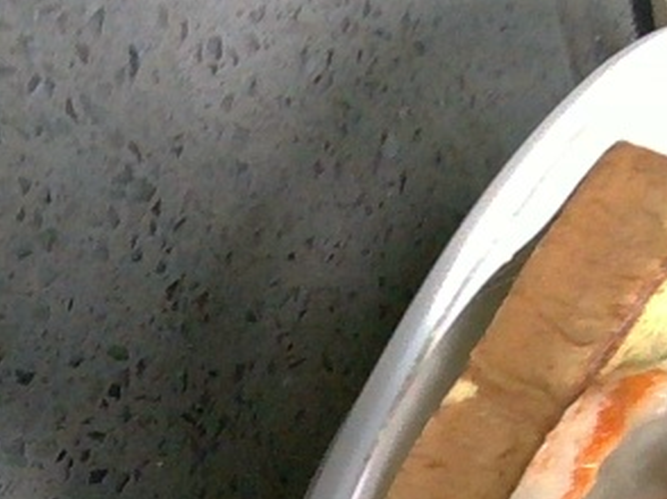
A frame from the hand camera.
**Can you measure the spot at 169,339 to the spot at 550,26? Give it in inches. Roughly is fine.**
4 inches.

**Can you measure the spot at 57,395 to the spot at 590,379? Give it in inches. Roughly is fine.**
3 inches.

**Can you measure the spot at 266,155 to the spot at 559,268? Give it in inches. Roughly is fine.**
2 inches.

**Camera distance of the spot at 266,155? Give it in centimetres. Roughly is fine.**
12 centimetres.

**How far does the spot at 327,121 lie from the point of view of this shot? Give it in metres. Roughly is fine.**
0.13 metres.

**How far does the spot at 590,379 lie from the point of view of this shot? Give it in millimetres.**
139 millimetres.

